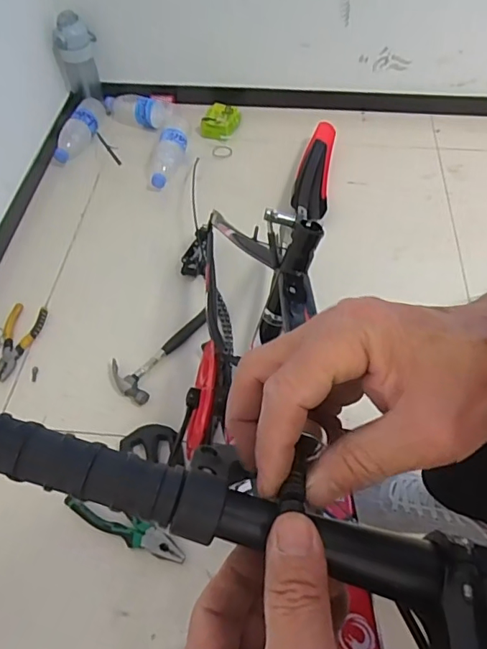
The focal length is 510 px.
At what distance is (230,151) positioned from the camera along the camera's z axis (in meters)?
1.181

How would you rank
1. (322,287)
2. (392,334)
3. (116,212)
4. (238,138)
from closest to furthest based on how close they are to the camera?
(392,334) → (322,287) → (116,212) → (238,138)

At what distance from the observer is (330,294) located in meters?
0.959

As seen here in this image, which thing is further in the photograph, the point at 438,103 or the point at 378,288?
the point at 438,103

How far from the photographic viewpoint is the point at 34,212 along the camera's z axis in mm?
1063

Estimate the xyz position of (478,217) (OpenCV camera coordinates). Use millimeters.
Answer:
(498, -226, 1092)

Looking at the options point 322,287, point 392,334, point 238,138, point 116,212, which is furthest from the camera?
point 238,138

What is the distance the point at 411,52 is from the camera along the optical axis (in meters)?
1.142

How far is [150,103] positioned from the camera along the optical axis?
1.173 meters

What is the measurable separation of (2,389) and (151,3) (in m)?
0.913

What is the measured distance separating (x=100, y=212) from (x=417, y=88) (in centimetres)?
79.4

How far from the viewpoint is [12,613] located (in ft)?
2.219

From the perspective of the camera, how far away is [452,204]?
1.103 meters

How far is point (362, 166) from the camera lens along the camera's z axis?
3.780ft

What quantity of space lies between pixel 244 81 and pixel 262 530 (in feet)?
4.129

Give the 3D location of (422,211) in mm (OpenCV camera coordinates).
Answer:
(379, -239, 1087)

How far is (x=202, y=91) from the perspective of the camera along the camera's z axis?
124.5 cm

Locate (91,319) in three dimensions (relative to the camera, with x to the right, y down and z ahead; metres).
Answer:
(-0.276, -0.010, 0.936)

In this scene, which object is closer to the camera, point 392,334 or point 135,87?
point 392,334

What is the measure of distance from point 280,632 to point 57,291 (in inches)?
34.13

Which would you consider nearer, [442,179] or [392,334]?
[392,334]

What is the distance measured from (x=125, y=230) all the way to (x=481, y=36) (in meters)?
0.860

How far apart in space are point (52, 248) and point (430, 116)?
0.938 m
